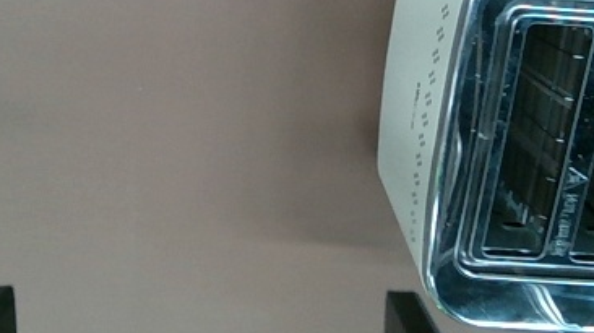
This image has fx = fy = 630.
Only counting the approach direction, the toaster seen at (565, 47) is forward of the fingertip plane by 0.193 meters.
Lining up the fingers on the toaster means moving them 0.191 meters right and 0.053 meters up.
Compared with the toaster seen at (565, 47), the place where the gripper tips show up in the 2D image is lower.
